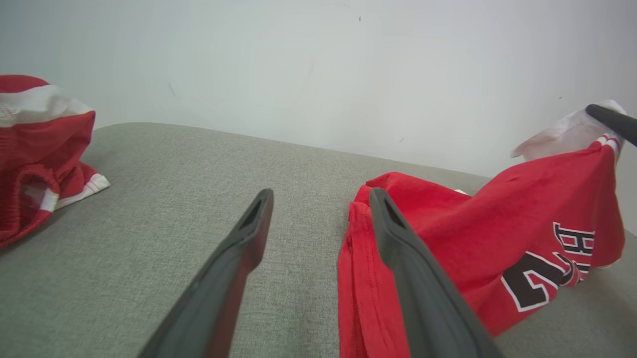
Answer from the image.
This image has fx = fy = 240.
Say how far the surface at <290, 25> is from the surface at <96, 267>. 47.0 centimetres
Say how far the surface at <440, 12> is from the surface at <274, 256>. 53.3 centimetres
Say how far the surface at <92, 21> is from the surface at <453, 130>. 80.6 centimetres
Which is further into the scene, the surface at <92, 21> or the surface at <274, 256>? the surface at <92, 21>
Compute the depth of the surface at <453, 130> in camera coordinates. 58.3 centimetres
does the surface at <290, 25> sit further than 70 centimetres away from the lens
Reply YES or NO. NO
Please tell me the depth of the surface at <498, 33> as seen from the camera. 47.8 centimetres
